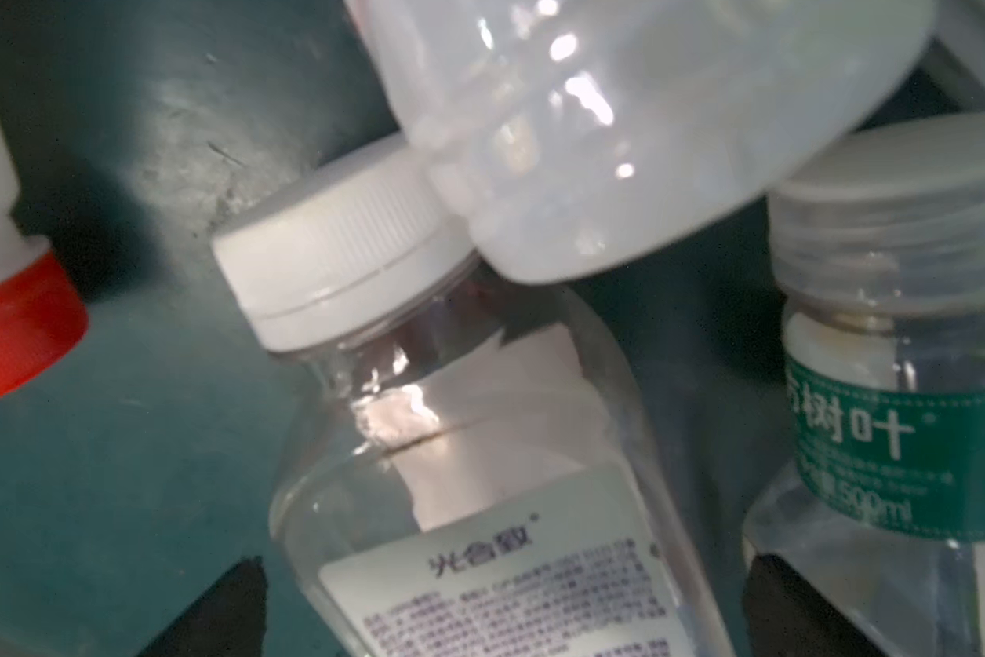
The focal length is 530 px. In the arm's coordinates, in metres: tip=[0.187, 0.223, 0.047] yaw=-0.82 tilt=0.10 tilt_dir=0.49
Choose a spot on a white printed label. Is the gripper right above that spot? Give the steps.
White printed label: pixel (516, 618)
Where the gripper would land: (490, 588)
Error right in the image ≈ 0.004 m
Error up in the image ≈ -0.001 m
Image right, in the arm's axes = (cos(yaw), sin(yaw)) = (cos(-0.82), sin(-0.82)) = (0.682, -0.731)
Image up, in the arm's axes = (-sin(yaw), cos(yaw)) = (0.731, 0.682)
Move = error right × image right + error up × image up = 0.004 × (0.682, -0.731) + (-0.001) × (0.731, 0.682) = (0.002, -0.004) m
Goal = tip + move = (0.187, 0.223) + (0.002, -0.004) = (0.189, 0.219) m
Distance to move = √(0.002² + (-0.004)²) = 0.004 m
Lined up (within 0.02 m)? 0.004 < 0.02, so yes
